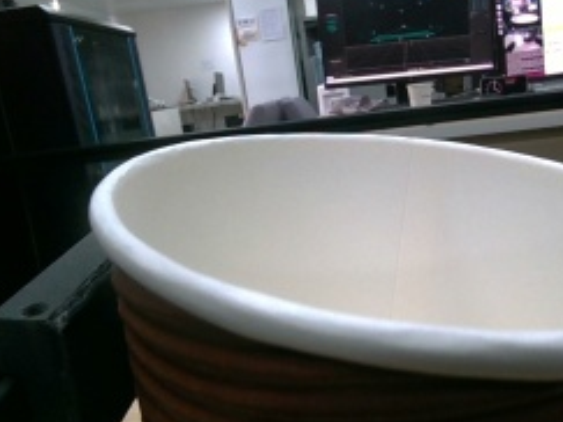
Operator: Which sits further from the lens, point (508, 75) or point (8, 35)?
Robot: point (508, 75)
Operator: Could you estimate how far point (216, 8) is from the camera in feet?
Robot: 15.7
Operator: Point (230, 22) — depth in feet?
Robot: 15.8
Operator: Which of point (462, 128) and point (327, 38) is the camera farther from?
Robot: point (327, 38)
